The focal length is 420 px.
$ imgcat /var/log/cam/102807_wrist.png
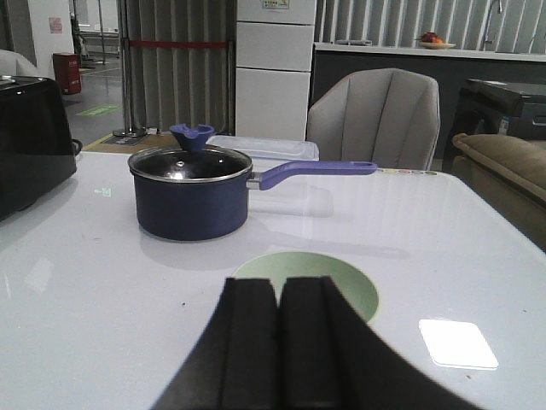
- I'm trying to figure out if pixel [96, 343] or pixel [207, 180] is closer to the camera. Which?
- Pixel [96, 343].
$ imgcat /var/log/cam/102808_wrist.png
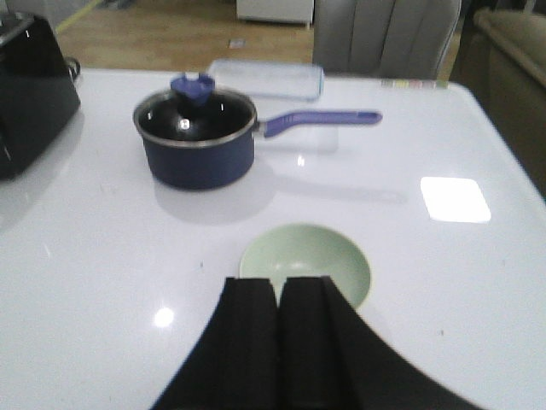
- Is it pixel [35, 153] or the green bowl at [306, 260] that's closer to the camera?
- The green bowl at [306, 260].
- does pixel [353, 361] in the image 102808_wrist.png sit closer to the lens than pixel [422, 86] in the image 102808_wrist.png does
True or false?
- True.
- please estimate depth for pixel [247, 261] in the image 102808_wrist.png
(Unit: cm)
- 45.2 cm.
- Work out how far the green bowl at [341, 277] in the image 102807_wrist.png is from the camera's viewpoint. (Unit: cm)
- 42.2 cm.
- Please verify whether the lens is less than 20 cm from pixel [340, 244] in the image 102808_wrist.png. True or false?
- False.
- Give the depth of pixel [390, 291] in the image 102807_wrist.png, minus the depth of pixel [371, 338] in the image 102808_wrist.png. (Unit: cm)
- 39.4 cm.
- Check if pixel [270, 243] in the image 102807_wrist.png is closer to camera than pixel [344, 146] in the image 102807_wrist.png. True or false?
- True.
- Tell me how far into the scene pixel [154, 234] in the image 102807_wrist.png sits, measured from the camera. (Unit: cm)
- 57.9 cm.
